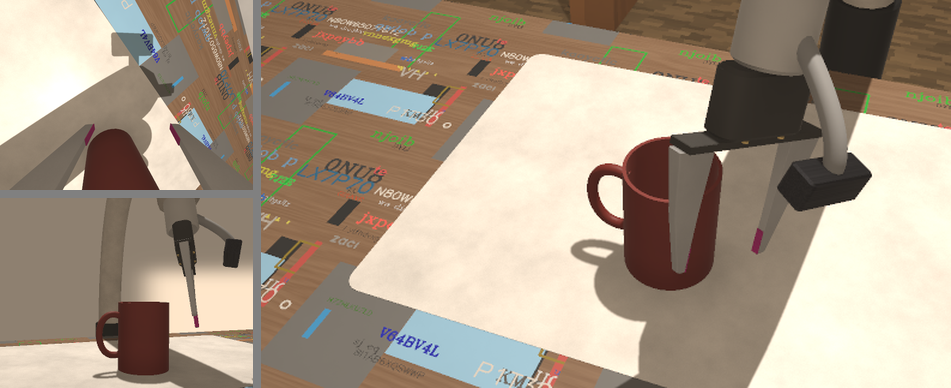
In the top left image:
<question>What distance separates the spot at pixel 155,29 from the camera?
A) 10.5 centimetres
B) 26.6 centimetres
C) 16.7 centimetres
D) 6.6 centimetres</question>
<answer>C</answer>
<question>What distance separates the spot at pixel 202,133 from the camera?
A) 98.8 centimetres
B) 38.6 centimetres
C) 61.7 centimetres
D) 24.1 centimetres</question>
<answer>D</answer>
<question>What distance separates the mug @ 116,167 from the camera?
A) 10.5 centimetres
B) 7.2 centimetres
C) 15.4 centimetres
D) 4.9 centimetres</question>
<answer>A</answer>
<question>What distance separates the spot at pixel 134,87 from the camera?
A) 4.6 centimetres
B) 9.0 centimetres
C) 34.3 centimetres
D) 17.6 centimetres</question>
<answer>D</answer>
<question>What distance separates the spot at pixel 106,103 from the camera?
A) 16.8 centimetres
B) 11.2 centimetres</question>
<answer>A</answer>
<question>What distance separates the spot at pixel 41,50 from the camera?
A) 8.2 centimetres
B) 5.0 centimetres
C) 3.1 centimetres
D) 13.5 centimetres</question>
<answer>D</answer>
